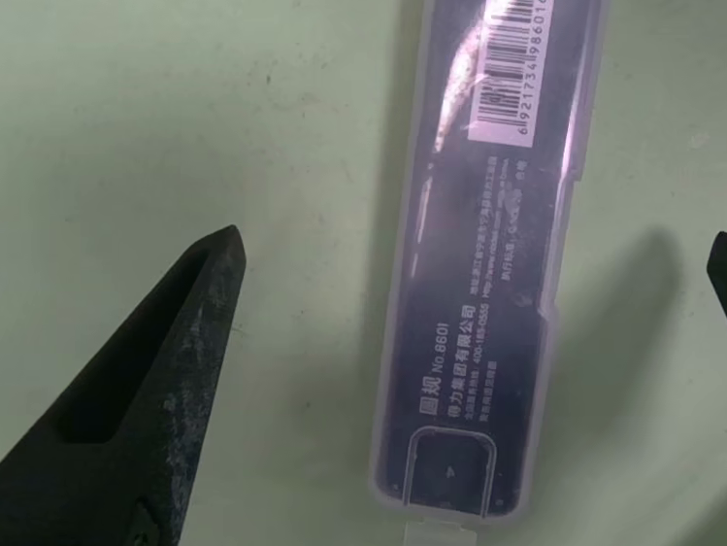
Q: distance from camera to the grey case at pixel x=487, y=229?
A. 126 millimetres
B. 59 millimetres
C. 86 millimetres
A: A
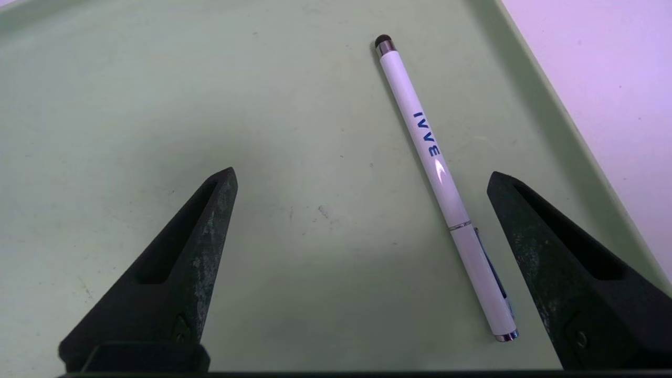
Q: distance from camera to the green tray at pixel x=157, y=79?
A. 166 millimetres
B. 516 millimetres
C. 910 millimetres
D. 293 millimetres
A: A
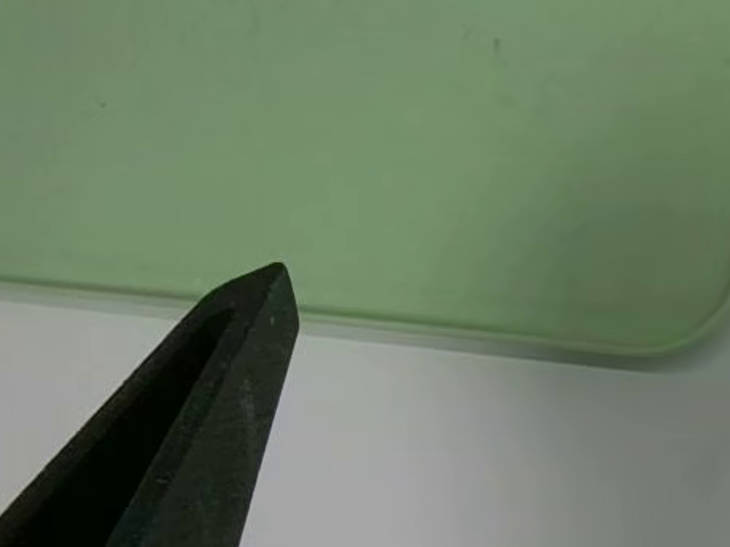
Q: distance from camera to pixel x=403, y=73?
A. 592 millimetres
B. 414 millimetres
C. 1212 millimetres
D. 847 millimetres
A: B
